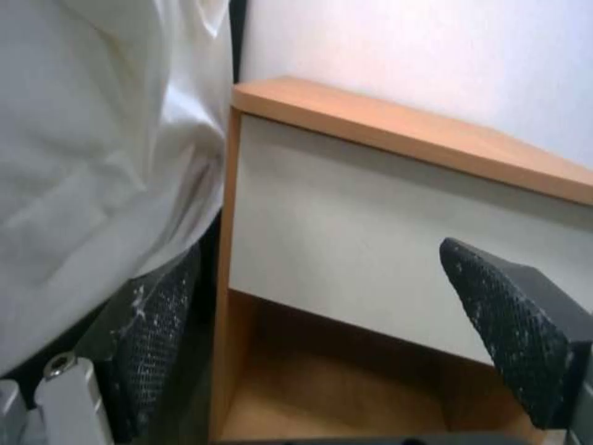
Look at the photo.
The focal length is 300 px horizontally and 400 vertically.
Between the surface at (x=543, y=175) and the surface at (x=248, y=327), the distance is 424 mm.
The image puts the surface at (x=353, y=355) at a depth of 615 mm.
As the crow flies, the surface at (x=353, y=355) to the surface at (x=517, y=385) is 555 mm.
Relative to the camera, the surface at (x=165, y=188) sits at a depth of 305 mm.
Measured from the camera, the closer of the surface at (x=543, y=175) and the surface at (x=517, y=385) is the surface at (x=517, y=385).
